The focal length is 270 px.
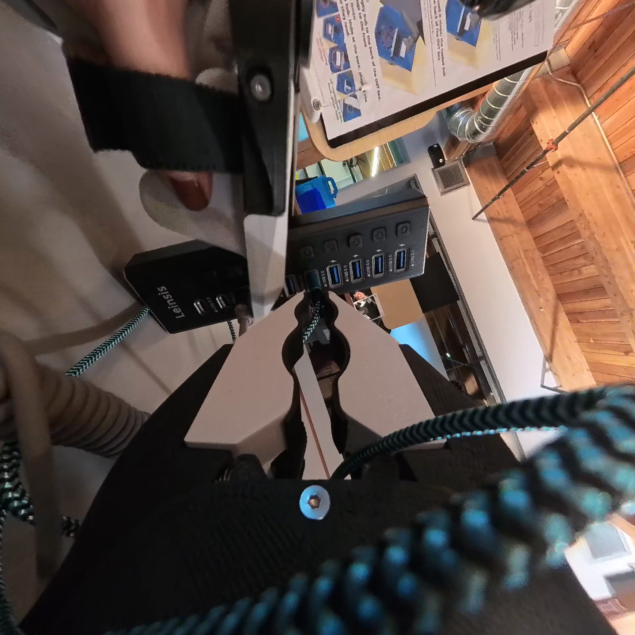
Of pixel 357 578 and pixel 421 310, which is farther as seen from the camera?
pixel 421 310

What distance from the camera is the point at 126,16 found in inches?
2.81

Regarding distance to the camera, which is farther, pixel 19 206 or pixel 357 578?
pixel 19 206

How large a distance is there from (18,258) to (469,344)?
4.31 meters

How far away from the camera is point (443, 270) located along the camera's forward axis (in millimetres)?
1474

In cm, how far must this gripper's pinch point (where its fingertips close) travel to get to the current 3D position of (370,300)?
162.8

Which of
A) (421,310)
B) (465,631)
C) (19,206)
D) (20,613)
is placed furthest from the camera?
(421,310)

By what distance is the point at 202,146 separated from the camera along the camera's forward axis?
0.281 feet

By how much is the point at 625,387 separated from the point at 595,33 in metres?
3.81

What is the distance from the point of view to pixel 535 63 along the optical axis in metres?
0.46

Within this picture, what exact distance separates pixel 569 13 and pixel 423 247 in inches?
110.28

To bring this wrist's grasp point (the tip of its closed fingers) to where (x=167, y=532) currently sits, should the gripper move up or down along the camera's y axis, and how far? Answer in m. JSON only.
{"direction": "down", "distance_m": 0.051}

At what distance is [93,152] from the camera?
0.16m

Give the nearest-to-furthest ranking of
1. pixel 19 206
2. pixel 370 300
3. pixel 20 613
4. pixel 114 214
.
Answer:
pixel 20 613
pixel 19 206
pixel 114 214
pixel 370 300

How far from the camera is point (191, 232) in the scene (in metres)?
0.11

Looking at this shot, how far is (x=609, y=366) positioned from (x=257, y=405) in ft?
14.86

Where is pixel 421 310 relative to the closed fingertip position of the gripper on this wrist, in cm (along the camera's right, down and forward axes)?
(62.1, -2.7, 144.1)

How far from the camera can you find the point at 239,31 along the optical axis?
6.5 centimetres

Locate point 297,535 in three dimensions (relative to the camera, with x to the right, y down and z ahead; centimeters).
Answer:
(-0.4, 3.8, 4.6)

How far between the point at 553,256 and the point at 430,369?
4.38 meters

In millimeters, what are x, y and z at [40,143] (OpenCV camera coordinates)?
(-133, -84, 128)

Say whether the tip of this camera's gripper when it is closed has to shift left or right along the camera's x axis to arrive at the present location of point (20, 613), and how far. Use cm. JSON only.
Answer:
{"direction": "left", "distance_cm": 8.1}

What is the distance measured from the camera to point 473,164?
12.013 ft

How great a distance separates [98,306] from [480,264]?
14.131 feet

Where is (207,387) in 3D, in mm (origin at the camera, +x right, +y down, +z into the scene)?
(-33, 21, 79)

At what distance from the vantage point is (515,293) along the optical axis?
358.6 cm

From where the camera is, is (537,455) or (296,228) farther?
(296,228)
